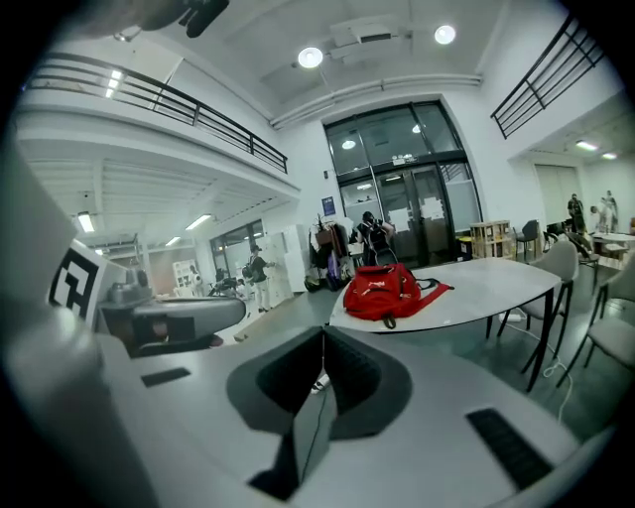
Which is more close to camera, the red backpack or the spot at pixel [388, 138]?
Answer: the red backpack
